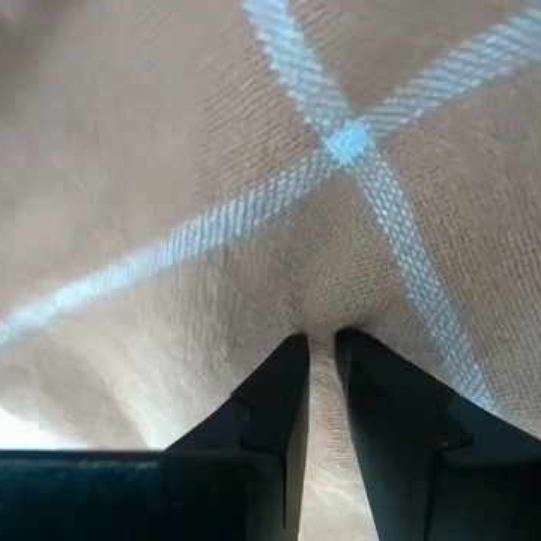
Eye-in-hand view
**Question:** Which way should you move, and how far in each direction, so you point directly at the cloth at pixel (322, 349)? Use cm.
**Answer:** 0.2 cm left, then 0.3 cm up.

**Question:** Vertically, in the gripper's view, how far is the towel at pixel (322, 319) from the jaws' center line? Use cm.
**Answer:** 1.1 cm up.

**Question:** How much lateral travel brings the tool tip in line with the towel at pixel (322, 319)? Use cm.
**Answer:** 0.2 cm left.

